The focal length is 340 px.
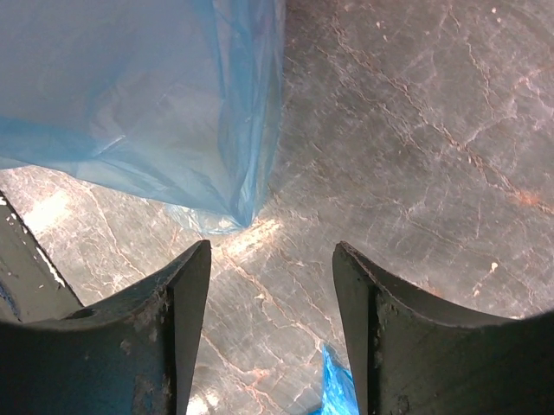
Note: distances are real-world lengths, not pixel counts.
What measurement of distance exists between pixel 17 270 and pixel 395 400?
0.361 metres

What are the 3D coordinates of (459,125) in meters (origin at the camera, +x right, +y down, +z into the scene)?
(0.135, -0.061, 0.247)

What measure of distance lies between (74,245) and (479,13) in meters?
0.373

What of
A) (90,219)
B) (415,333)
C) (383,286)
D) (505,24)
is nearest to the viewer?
(415,333)

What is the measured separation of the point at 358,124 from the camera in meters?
0.256

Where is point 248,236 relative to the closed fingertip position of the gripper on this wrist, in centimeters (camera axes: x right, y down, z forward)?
(-2.1, 0.5, 13.4)

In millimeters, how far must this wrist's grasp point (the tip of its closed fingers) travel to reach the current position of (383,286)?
65

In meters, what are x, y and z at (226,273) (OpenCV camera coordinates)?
(-0.042, 0.056, 0.291)

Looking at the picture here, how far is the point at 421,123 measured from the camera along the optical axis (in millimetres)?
251

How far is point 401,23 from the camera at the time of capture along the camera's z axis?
241 mm

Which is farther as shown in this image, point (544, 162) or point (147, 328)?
point (544, 162)

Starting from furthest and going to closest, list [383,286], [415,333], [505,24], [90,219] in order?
1. [90,219]
2. [505,24]
3. [383,286]
4. [415,333]

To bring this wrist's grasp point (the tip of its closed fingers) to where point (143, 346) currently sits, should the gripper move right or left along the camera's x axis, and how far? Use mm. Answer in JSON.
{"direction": "left", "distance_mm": 27}

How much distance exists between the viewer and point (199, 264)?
13.0 centimetres

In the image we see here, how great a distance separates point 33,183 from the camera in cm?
30.1

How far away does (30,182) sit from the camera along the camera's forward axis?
30.1cm

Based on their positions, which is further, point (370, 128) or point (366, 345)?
point (370, 128)

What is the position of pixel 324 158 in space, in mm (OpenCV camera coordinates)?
(38, -39, 264)

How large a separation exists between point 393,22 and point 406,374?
247 millimetres

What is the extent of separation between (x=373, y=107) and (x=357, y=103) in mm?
12

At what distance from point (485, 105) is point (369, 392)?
9.09 inches

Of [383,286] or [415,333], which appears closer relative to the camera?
[415,333]

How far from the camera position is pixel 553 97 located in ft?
0.776

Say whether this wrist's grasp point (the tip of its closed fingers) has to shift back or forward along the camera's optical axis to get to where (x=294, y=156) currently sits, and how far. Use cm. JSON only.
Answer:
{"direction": "forward", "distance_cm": 11.7}

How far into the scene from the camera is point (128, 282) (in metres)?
0.305

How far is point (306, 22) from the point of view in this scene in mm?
249
